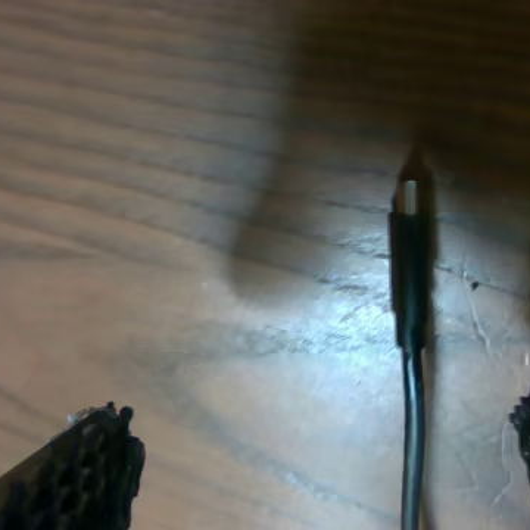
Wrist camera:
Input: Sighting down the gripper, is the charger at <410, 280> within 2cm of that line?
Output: No
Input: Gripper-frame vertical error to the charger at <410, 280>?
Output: 2.4cm up
